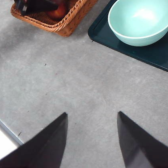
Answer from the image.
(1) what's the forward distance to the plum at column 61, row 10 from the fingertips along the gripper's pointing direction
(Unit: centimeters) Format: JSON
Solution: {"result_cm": 34.8}
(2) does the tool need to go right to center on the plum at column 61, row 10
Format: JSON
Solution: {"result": false}
